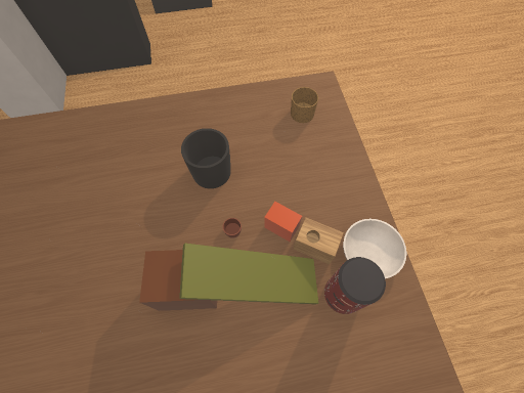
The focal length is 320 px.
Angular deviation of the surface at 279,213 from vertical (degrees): 90
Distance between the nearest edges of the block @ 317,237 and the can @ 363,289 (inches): 0.9
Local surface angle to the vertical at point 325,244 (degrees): 90
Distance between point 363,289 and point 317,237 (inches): 5.5
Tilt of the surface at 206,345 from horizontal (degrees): 0
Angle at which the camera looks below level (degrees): 64
